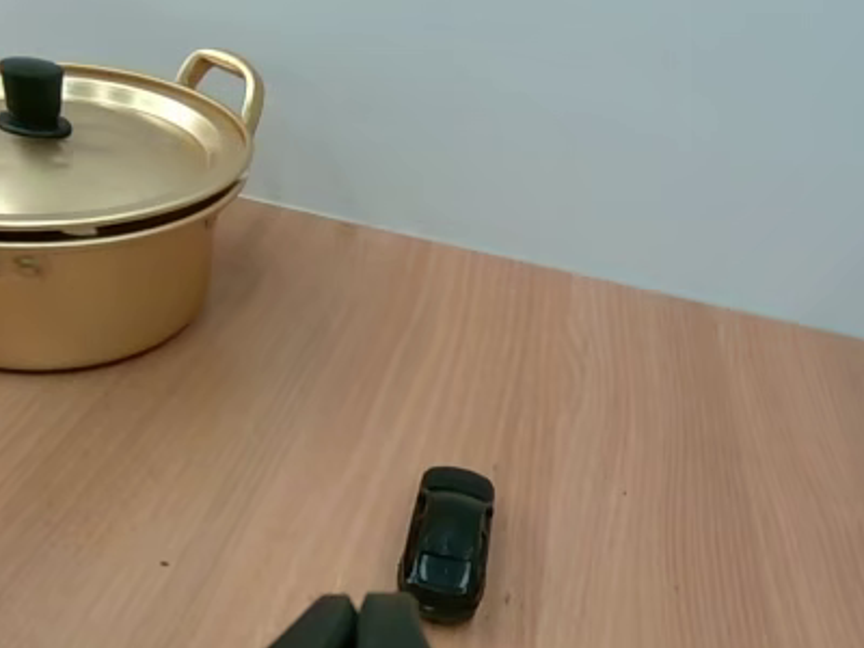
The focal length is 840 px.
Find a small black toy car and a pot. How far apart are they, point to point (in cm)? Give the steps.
Small black toy car: at (450, 543), depth ≈ 27.0 cm
Pot: at (18, 232), depth ≈ 28.1 cm
Difference in the image plane ≈ 17.9 cm
Depth difference = 28.1 − 27.0 = 1.1 cm
Straight-line distance = √(difference in the image plane² + depth difference²) = √(17.9² + 1.1²) = 17.9 cm
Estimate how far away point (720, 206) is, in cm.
45.1
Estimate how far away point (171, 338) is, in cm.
36.5
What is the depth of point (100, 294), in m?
0.316
